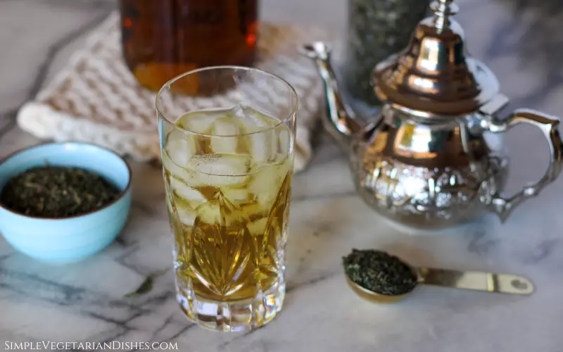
Estimate the camera's range to the brass measuring spoon at pixel 453,282. Answer in inches. Somewhere near 21.3 in.
Estimate the camera's range to the teapot body at pixel 427,167. Answer in inches. Somewhere near 21.8 in.
Estimate the camera's range to the glass of iced tea at pixel 228,191. Answer in inches. Somewhere near 19.0 in.
Estimate the camera's range to the knitted cream placemat at pixel 131,105. Answer in inches. Somewhere near 26.5 in.
